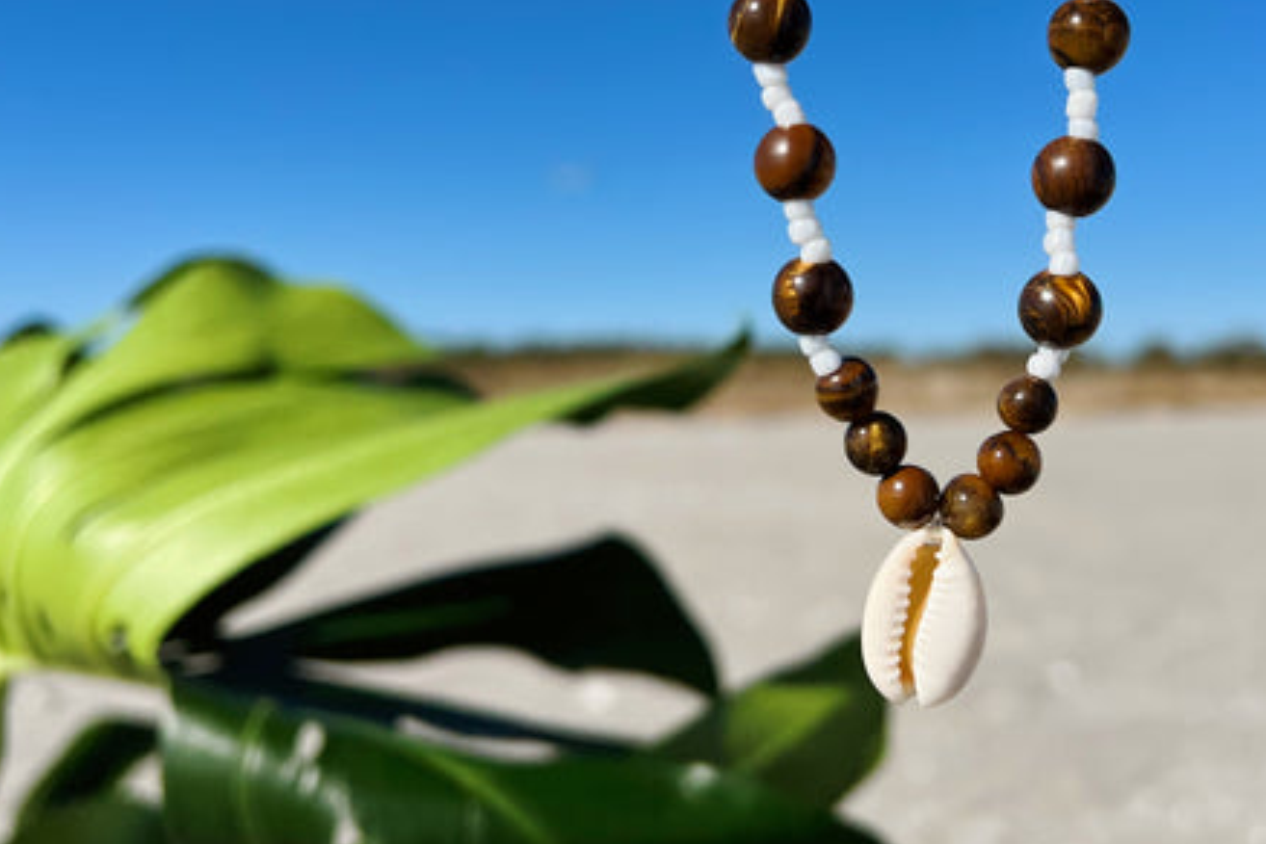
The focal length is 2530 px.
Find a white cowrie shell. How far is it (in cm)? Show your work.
Pixel: (923, 619)
Opposite edges: (914, 700), (937, 527)
Span in pixels = sqrt((937 - 914)**2 + (700 - 527)**2) = 175 px
Real span ~ 1.8 cm
Distance from the camera = focal length * real span / span in pixels = 2530 * 1.8 / 175 = 26.0 cm
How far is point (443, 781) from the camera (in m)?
0.27
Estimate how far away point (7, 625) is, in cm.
30.5
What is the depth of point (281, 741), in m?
0.27
